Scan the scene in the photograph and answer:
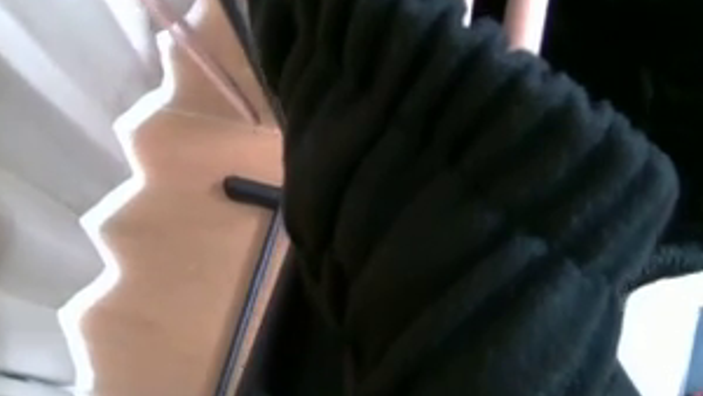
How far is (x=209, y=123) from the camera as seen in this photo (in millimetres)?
1597

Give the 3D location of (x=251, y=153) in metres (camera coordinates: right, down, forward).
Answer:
(-0.198, -0.088, 1.554)

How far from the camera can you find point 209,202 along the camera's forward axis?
1529 millimetres

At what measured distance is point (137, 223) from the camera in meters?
1.544

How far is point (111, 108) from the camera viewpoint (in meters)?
1.531

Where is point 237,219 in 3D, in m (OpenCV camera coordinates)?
(-0.219, 0.043, 1.505)

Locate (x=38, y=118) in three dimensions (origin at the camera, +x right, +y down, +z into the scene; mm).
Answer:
(-529, -134, 1301)

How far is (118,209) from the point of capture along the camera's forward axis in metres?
1.563

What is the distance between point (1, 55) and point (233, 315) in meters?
0.603

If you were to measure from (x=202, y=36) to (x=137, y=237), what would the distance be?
0.465 metres

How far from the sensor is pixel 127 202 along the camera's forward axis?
1563 mm

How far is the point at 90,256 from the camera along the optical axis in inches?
59.98

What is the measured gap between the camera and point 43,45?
4.206 ft

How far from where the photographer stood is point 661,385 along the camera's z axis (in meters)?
1.020
